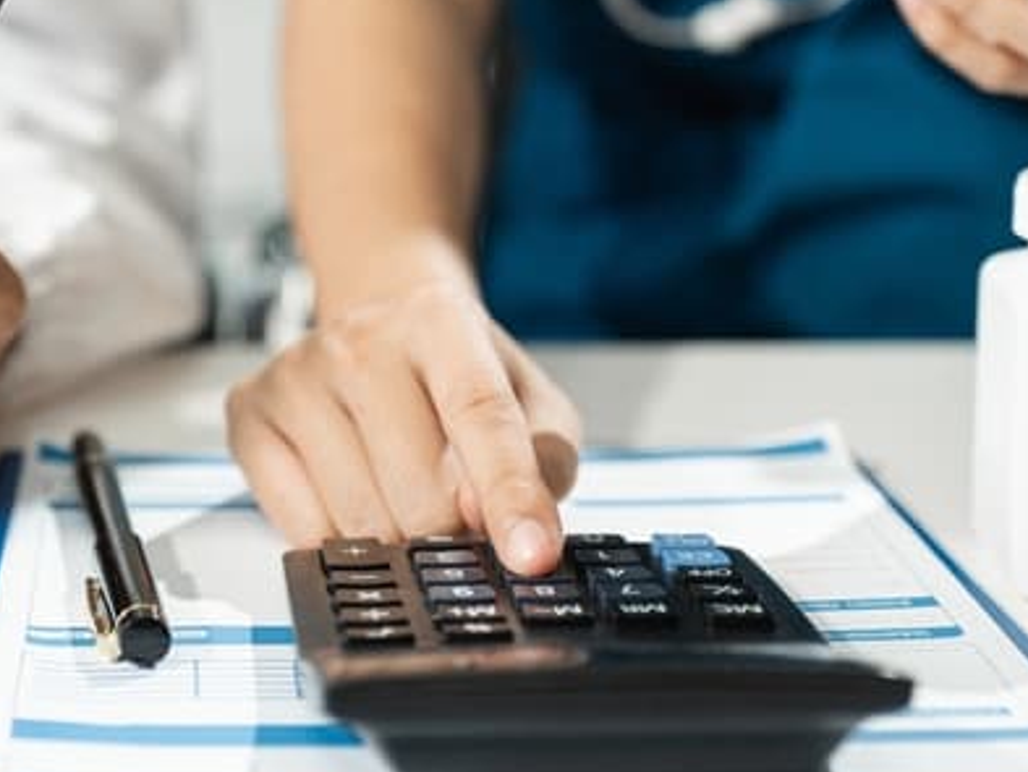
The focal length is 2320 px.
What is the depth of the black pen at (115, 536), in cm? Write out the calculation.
Edge pixels: (75, 434), (147, 669)
Real span parallel to the image plane ≈ 6.6 cm
Span in the image = √((147 - 75)² + (669 - 434)²) = 246 px
Depth = focal length · real span / span in the image = 2320 · 6.6 / 246 = 62.2 cm
